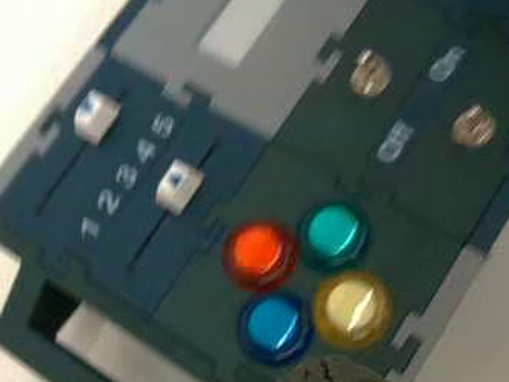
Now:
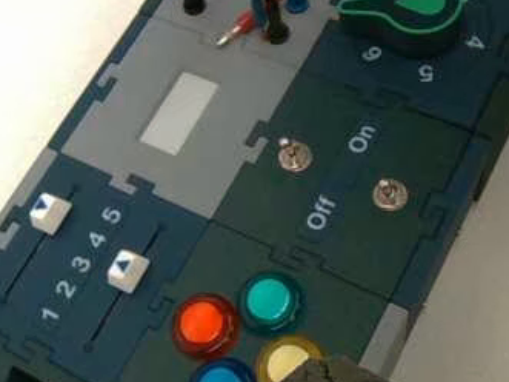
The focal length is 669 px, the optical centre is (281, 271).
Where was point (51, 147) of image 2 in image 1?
[100, 44]
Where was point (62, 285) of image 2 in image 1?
[104, 198]
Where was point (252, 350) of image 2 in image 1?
[310, 285]
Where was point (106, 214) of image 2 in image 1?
[156, 126]
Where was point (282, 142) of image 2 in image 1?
[356, 61]
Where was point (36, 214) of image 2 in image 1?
[79, 119]
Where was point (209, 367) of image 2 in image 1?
[262, 298]
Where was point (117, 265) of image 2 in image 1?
[168, 181]
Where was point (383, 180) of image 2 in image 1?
[466, 112]
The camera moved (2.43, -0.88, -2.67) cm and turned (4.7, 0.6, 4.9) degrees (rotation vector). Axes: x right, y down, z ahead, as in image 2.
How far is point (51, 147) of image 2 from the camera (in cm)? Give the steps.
Same point in image 1: (100, 44)
Lens distortion: small
Corrected for the turn = (100, 44) rotated by (-4.7, -0.6, -4.9) degrees = (81, 119)
Parallax in x = 81 - 51 = 30 px
Pixels from centre = 81 - 281 = -200 px
Depth = (focal length * move right - pixels from centre * move ahead) / parallax = (669 * 2.43 - (-200) * (-2.67)) / 30 = (1625.67 - 534) / 30 = 1091.67 / 30 = 36.4 cm
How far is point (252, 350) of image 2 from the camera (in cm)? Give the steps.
Same point in image 1: (310, 285)
Lens distortion: small
Corrected for the turn = (310, 285) rotated by (-4.7, -0.6, -4.9) degrees = (307, 338)
Parallax in x = 307 - 252 = 55 px
Pixels from centre = 307 - 281 = 26 px
Depth = (focal length * move right - pixels from centre * move ahead) / parallax = (669 * 2.43 - 26 * (-2.67)) / 55 = (1625.67 - (-69.42)) / 55 = 1695.09 / 55 = 30.8 cm
